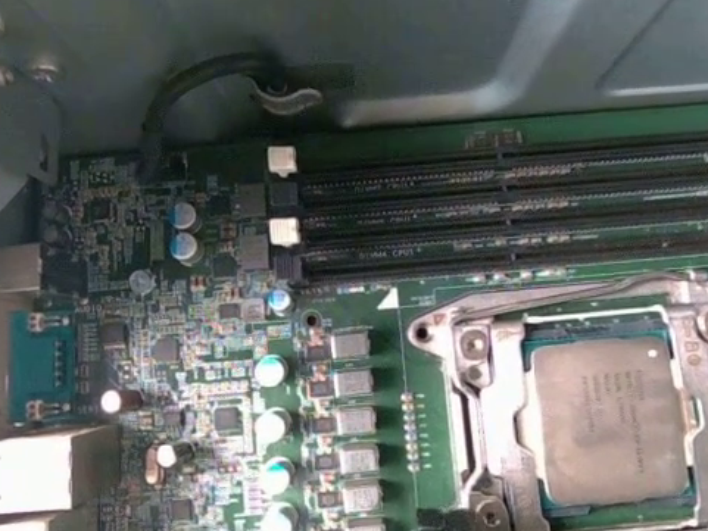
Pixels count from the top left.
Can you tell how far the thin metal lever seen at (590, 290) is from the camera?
In camera coordinates, the thin metal lever seen at (590, 290) has a depth of 16.7 centimeters.
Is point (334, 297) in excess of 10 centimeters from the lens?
yes
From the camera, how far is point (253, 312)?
Relative to the camera, point (253, 312) sits at a depth of 17.0 centimeters.
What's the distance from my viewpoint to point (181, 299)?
The camera sees point (181, 299) at a depth of 17.3 centimeters.
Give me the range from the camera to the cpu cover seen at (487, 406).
Measured from the camera, the cpu cover seen at (487, 406) is 16.0 centimeters away.
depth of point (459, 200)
The camera sees point (459, 200) at a depth of 17.4 centimeters.
